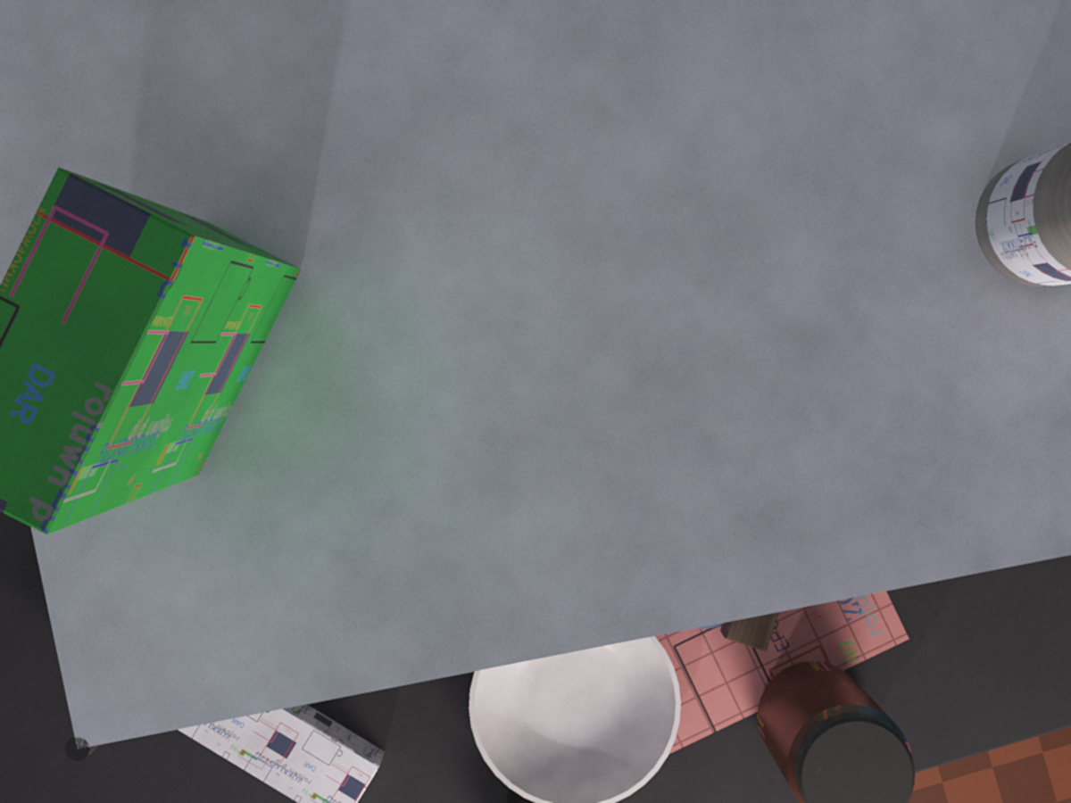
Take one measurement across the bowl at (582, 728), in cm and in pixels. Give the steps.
Actual span ≈ 12.5 cm
Opposite edges: (479, 749), (679, 710)
Apparent span = sqrt((679 - 479)^2 + (749 - 710)^2) = 204 px
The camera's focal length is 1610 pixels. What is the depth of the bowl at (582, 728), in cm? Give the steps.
Distance = focal length * actual span / apparent span = 1610 * 12.5 / 204 = 98.7 cm
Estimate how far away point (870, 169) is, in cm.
57.6
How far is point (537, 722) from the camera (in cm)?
101.2
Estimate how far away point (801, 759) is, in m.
0.871
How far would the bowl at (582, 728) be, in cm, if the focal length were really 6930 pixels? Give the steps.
Distance = focal length * actual span / apparent span = 6930 * 12.5 / 204 = 424.6 cm
